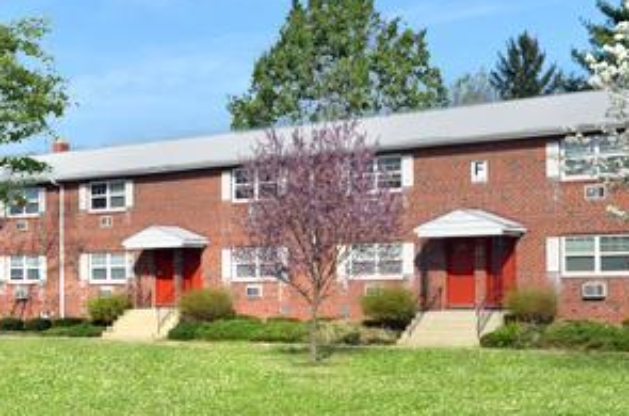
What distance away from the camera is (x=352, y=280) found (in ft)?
115

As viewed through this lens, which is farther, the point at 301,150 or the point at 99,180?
the point at 99,180

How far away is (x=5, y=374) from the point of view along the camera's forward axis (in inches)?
776

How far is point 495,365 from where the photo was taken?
72.0 feet

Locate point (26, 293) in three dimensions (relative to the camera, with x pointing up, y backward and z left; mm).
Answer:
(-3154, -42282, 10616)

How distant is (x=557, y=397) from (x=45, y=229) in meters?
28.7

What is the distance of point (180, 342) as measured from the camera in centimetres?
3247

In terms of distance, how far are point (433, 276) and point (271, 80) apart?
103 ft

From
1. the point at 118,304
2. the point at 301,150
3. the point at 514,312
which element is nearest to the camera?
the point at 301,150

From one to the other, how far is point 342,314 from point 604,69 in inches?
654

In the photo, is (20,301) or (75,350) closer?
(75,350)

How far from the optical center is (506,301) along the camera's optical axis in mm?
31414

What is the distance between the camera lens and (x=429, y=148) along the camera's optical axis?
34.0 m

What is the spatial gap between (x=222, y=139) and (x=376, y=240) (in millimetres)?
16437

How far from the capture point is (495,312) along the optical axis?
32.3 m

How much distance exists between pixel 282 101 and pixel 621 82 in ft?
144

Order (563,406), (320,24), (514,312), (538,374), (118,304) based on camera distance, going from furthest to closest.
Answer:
(320,24), (118,304), (514,312), (538,374), (563,406)

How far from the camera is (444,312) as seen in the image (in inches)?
1304

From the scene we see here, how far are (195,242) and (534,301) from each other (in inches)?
464

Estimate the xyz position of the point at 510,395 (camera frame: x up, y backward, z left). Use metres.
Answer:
(-2.69, -16.99, -2.79)

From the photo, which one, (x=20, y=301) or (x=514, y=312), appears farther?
(x=20, y=301)

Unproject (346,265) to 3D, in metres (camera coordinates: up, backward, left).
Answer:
(-1.47, -29.86, -0.80)

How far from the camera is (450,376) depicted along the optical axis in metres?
19.9
